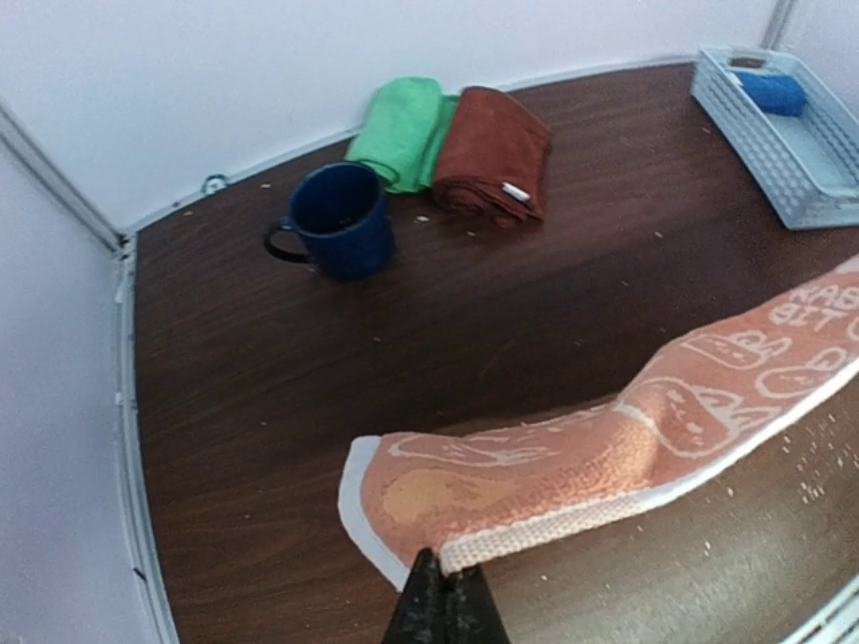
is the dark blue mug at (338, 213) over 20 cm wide No.
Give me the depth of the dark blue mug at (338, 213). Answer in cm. 43.8
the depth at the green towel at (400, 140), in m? 0.452
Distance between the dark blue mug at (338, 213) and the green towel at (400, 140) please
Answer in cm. 10.6
